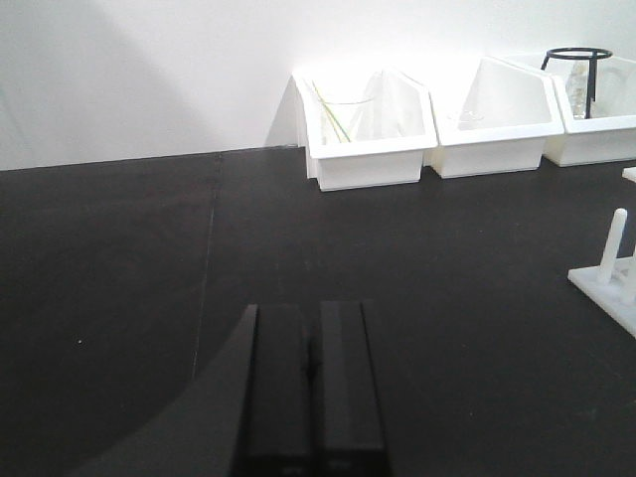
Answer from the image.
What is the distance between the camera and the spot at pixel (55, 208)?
63.5 centimetres

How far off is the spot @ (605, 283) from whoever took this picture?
40.8 centimetres

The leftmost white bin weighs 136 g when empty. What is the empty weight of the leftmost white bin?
The leftmost white bin weighs 136 g when empty.

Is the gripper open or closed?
Closed or nearly closed

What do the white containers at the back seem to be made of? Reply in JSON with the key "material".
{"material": "plastic"}

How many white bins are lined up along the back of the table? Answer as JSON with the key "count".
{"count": 3}

